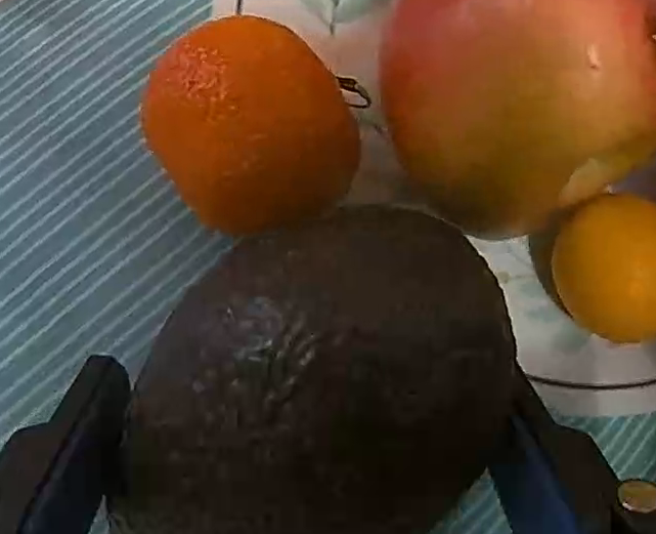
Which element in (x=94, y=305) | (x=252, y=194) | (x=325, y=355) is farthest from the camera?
(x=94, y=305)

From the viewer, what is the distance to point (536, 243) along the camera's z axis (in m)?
0.15

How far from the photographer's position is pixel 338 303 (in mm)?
88

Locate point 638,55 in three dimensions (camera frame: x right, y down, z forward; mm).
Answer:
(53, -34, 92)

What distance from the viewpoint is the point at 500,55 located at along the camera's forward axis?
0.10m

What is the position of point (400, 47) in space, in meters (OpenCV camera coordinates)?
(0.013, -0.039, 0.109)

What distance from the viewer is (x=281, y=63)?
111 mm

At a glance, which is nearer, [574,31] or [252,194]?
[574,31]

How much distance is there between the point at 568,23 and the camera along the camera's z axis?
0.09m

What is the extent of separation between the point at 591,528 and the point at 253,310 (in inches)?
2.23

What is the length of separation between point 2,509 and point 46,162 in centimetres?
9.4

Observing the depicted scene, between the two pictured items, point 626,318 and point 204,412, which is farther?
point 626,318

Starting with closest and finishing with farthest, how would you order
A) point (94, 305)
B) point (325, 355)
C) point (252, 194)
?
point (325, 355)
point (252, 194)
point (94, 305)

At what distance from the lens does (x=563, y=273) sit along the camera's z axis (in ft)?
0.42

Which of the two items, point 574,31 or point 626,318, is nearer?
point 574,31

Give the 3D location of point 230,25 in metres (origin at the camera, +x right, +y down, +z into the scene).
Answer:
(-0.019, -0.047, 0.115)

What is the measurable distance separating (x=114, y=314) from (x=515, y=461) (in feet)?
0.29

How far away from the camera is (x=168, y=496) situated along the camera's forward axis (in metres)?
0.09

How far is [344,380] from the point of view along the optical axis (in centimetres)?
8.5

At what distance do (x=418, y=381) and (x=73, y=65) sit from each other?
11.9 centimetres

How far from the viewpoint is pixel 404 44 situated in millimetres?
107

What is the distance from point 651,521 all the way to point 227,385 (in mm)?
63
